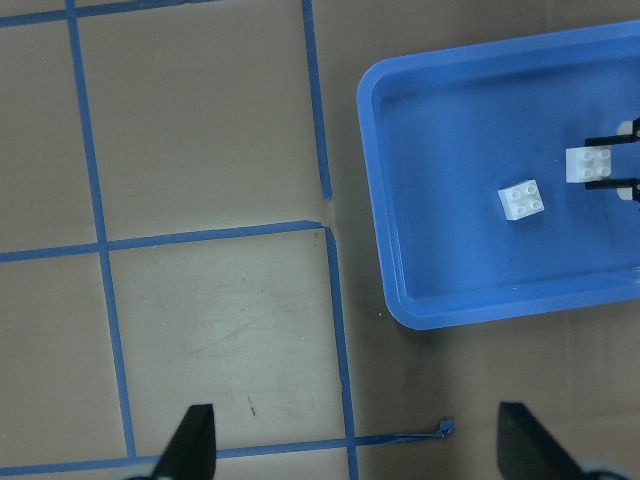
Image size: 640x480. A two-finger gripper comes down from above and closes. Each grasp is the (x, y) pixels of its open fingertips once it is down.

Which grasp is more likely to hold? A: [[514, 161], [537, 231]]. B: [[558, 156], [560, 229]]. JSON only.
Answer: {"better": "A", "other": "misses"}

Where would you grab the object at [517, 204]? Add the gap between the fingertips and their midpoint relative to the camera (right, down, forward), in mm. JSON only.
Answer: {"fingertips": [[491, 209], [543, 190]], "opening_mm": 55, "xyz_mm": [198, -43, 473]}

